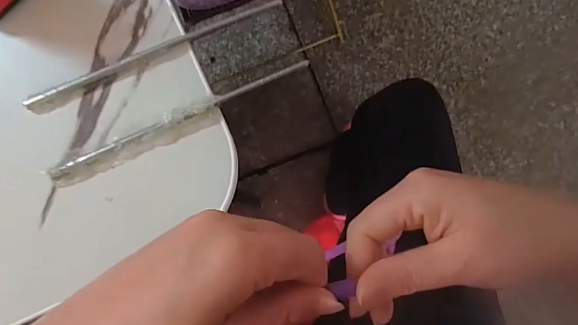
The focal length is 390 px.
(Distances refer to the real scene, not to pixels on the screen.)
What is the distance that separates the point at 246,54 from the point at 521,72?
29.29 inches

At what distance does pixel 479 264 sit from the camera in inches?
7.03

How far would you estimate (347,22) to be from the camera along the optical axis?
1.05m

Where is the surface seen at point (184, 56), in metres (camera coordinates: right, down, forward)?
(-0.071, -0.072, 0.269)

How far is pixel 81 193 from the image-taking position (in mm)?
257

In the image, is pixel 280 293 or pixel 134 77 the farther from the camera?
pixel 134 77

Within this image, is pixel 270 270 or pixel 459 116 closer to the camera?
pixel 270 270

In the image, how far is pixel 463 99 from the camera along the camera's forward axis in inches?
40.85

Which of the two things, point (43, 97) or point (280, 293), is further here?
point (43, 97)

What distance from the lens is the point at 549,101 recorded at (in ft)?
3.39

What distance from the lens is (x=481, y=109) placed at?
103.4 cm

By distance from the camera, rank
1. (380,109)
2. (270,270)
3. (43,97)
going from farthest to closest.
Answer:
(380,109)
(43,97)
(270,270)

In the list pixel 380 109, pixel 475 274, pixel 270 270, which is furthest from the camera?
pixel 380 109

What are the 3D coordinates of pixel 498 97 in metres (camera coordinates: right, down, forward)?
(0.559, -0.175, 1.041)

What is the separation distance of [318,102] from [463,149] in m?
0.40

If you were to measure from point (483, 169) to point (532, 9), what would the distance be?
0.47 meters

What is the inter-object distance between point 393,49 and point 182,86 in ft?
2.92

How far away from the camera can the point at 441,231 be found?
0.621ft

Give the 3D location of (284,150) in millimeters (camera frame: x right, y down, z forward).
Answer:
(-12, -30, 1034)

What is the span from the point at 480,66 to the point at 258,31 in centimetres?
60.4

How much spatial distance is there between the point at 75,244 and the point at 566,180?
1.14m

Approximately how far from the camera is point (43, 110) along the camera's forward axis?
10.34 inches

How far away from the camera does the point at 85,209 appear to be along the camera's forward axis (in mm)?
257
